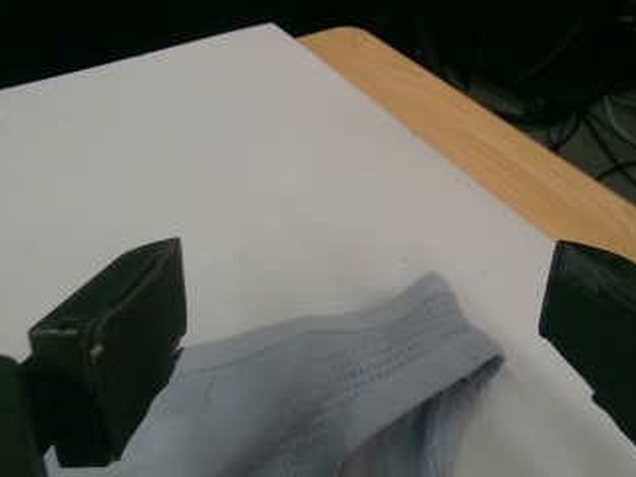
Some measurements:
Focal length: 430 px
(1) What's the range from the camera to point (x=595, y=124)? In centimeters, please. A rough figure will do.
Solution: 147 centimeters
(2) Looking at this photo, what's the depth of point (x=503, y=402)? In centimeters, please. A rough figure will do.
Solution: 18 centimeters
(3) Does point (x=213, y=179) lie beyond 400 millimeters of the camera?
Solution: no
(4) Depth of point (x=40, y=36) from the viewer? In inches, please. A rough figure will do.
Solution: 18 inches
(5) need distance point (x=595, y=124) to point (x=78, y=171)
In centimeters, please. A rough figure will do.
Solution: 167 centimeters
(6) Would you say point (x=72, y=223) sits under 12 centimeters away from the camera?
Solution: no
